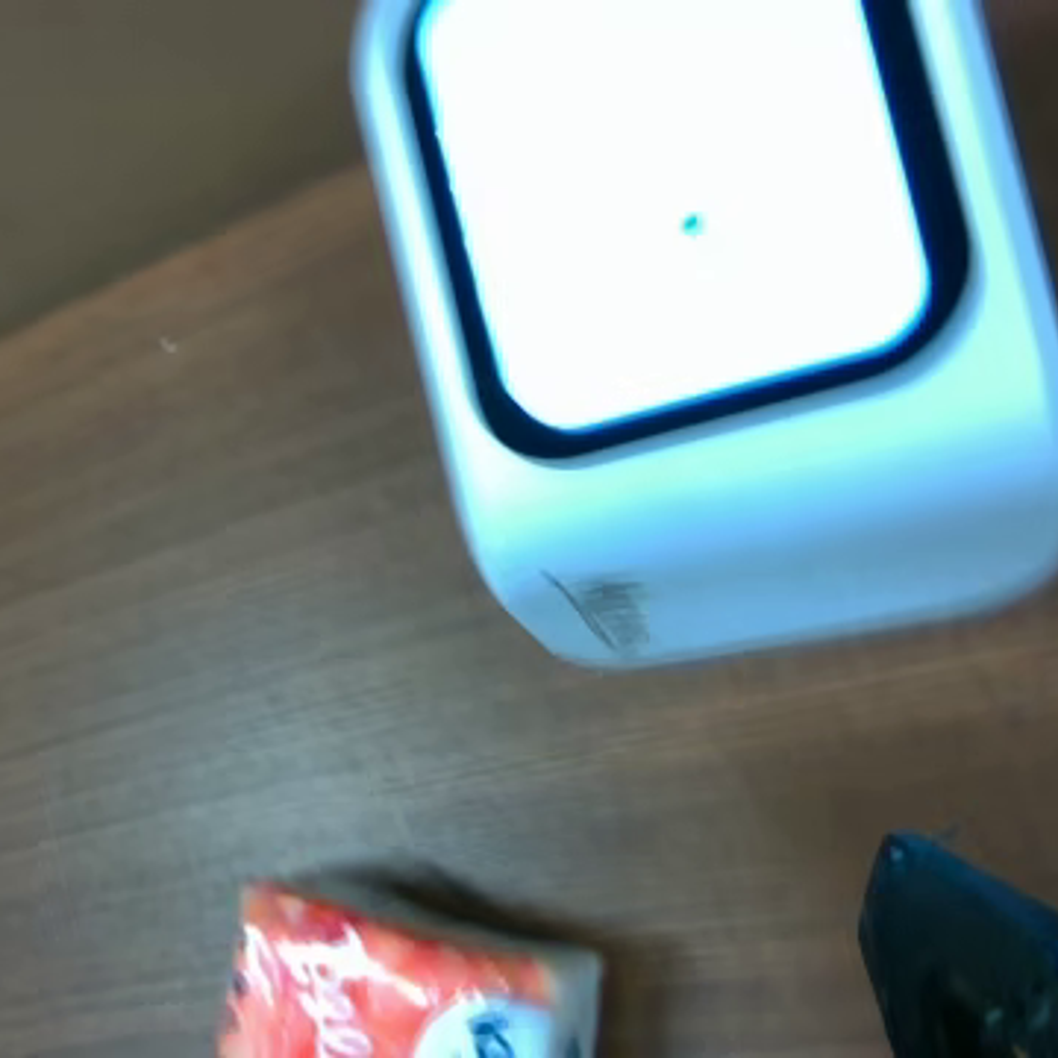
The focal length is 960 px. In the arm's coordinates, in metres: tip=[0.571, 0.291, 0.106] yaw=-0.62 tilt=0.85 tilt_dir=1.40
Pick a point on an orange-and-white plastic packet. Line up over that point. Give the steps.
Orange-and-white plastic packet: at (371, 980)
Where the gripper would land: (651, 857)
Offset right in the image ≈ -0.047 m
Offset up in the image ≈ -0.022 m
Image right, in the arm's axes = (cos(yaw), sin(yaw)) = (cos(-0.62), sin(-0.62)) = (0.814, -0.581)
Image up, in the arm's axes = (-sin(yaw), cos(yaw)) = (0.581, 0.814)
Move = offset right × image right + offset up × image up = -0.047 × (0.814, -0.581) + (-0.022) × (0.581, 0.814) = (-0.051, 0.009) m
Goal = tip + move = (0.571, 0.291) + (-0.051, 0.009) = (0.520, 0.300) m
Length of the move = √((-0.051)² + 0.009²) = 0.052 m
Already lined up (within 0.02 m)? 0.052 ≥ 0.02, so no
